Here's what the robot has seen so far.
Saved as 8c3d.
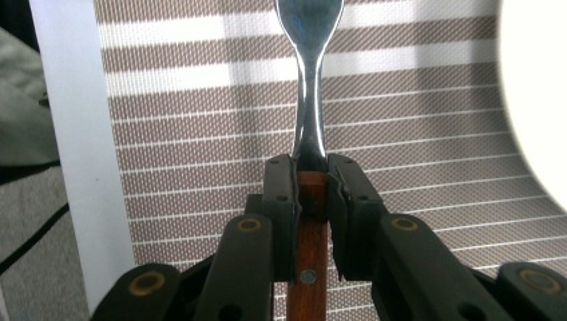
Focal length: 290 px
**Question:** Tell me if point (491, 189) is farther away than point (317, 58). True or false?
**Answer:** True

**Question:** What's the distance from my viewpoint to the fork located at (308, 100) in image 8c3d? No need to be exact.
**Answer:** 0.10 meters

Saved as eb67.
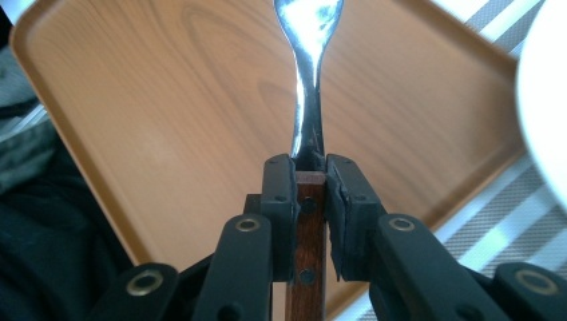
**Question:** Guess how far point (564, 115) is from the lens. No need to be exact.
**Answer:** 0.15 meters

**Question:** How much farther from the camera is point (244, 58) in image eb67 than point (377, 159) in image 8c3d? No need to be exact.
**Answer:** 0.07 meters

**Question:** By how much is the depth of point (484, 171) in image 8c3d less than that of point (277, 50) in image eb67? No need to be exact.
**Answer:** 0.06 meters

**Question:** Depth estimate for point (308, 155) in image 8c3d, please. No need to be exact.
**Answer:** 0.11 meters

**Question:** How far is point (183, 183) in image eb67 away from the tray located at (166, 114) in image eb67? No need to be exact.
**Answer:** 0.06 meters

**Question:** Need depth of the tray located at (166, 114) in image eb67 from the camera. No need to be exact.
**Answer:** 0.23 meters

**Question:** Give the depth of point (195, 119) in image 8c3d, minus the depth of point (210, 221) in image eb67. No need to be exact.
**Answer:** -0.06 meters

